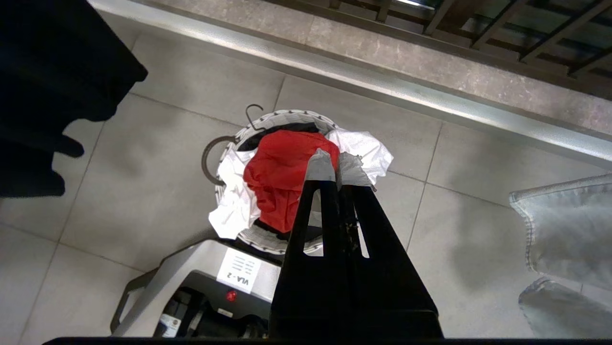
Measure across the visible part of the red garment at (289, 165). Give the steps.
Real size ≈ 21.9 cm
Edge pixels: (259, 207), (314, 133)
Size in the image = √((314 − 259)² + (207 − 133)²) = 92 px
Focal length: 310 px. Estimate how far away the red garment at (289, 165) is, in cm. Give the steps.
Depth = focal length × real size / size in the image = 310 × 21.9 / 92 = 73.8 cm
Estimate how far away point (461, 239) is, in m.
1.075
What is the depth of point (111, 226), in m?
1.114
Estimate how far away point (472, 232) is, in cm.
107.7
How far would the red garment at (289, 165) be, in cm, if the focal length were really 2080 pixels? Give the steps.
Depth = focal length × real size / size in the image = 2080 × 21.9 / 92 = 495.1 cm
